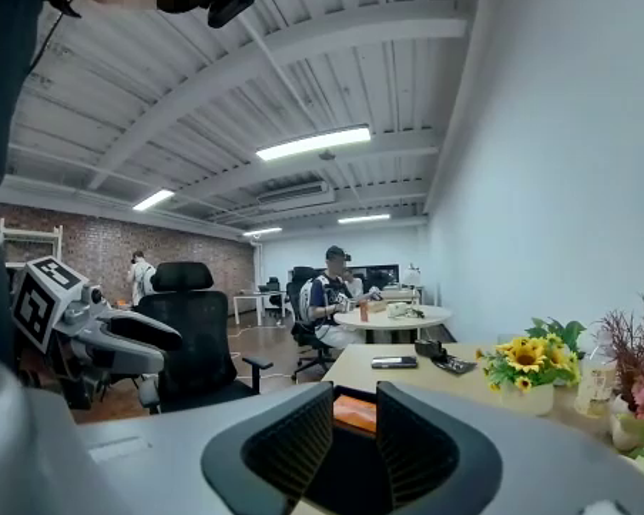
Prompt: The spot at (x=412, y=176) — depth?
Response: about 4.09 m

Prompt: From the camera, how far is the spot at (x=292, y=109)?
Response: about 2.31 m

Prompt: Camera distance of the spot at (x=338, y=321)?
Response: about 1.60 m

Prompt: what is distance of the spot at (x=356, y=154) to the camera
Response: about 2.88 m

